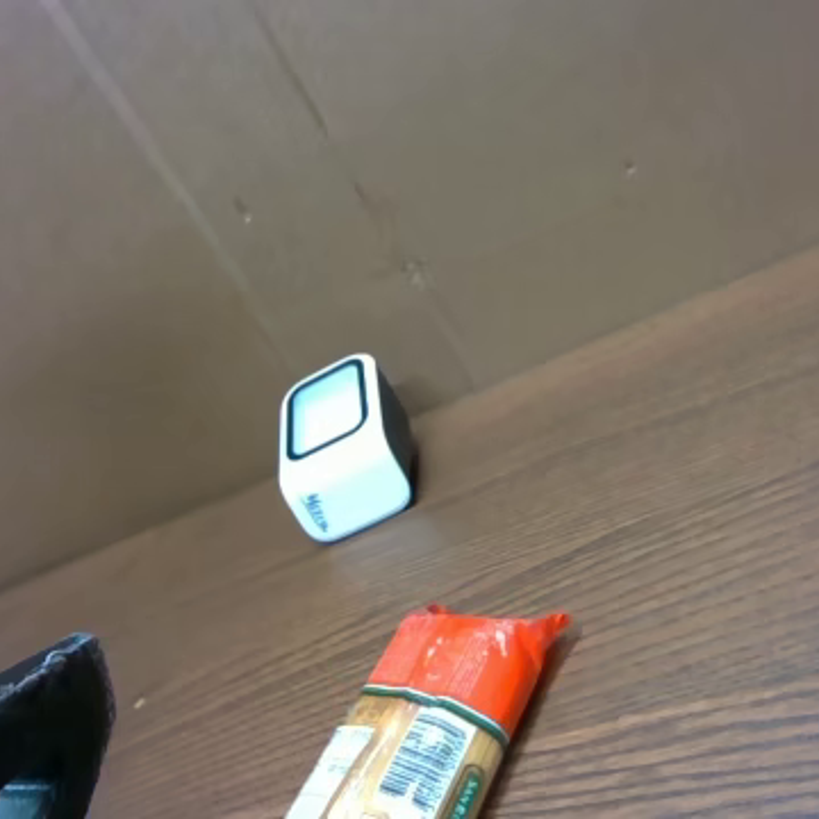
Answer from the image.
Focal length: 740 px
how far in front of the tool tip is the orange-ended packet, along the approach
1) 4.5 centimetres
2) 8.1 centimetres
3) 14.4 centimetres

3) 14.4 centimetres

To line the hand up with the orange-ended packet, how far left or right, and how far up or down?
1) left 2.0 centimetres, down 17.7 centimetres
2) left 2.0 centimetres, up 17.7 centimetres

1) left 2.0 centimetres, down 17.7 centimetres

